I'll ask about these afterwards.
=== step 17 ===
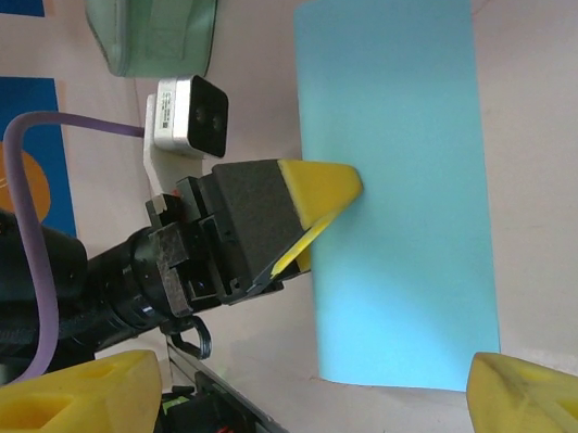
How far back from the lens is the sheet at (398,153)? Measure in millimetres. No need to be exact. 209 millimetres.
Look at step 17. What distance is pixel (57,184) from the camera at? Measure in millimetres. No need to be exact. 758 millimetres.
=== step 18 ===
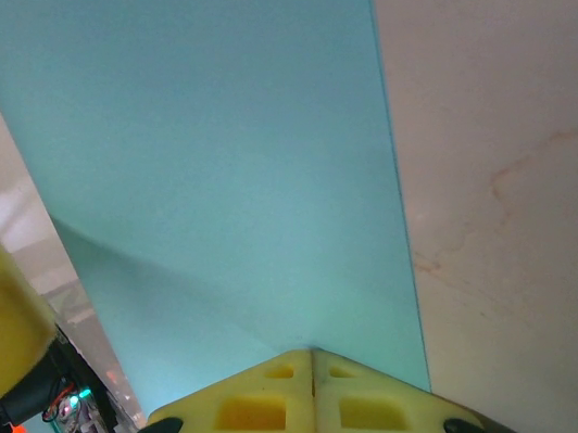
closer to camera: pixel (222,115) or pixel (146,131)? Pixel (222,115).
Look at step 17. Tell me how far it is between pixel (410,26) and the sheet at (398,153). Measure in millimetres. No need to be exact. 60 millimetres.
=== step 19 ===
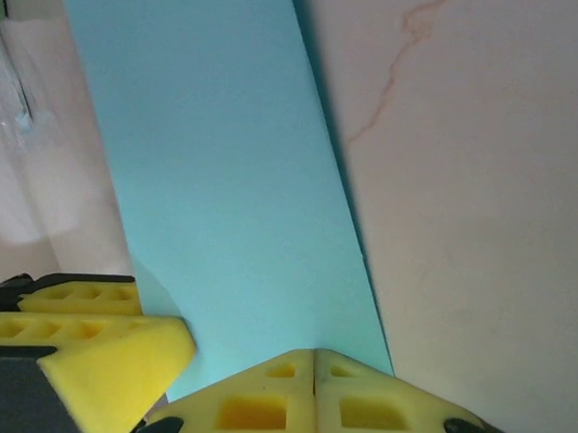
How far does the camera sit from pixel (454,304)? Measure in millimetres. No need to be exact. 59 millimetres.
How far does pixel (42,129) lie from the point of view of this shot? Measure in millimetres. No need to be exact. 332 millimetres.
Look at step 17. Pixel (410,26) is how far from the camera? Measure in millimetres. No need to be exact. 198 millimetres.
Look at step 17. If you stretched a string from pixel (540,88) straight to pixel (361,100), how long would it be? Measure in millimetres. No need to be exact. 96 millimetres.
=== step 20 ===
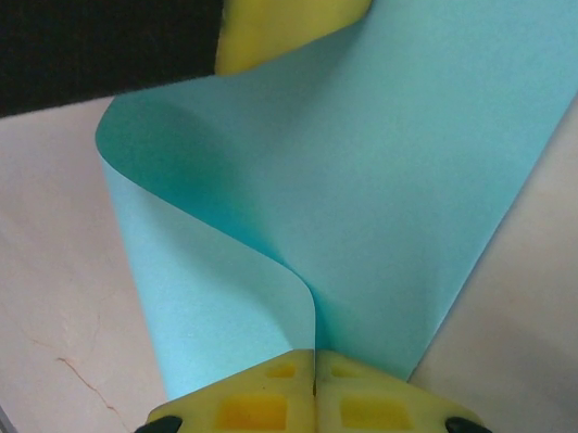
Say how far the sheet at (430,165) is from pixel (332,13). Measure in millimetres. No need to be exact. 31 millimetres.
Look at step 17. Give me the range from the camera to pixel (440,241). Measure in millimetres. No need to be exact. 195 millimetres.
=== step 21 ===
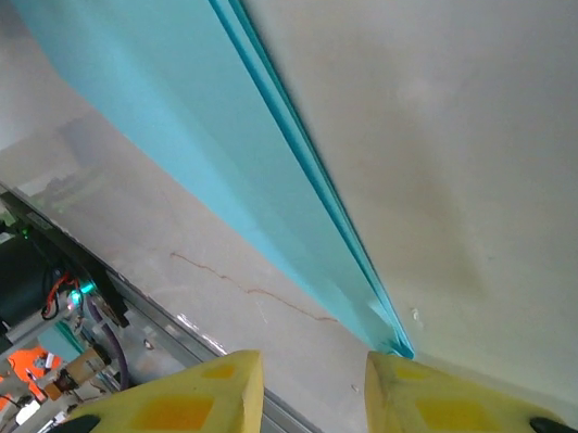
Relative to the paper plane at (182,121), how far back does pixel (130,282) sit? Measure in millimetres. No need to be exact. 160 millimetres.
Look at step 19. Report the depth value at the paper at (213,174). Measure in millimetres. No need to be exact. 100 millimetres.
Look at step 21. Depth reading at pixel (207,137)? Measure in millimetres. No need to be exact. 98 millimetres.
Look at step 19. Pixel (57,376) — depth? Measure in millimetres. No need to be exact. 115 millimetres.
